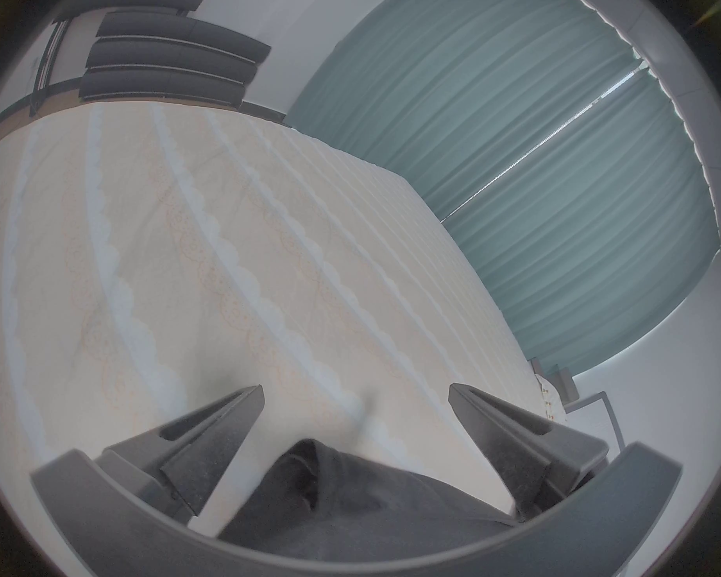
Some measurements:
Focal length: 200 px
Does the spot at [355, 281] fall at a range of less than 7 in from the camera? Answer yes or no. no
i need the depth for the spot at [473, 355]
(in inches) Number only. 13.6
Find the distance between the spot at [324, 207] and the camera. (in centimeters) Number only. 25.5
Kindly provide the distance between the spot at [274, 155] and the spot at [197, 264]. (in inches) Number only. 8.6
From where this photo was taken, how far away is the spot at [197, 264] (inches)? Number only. 4.3
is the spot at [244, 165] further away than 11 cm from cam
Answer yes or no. yes
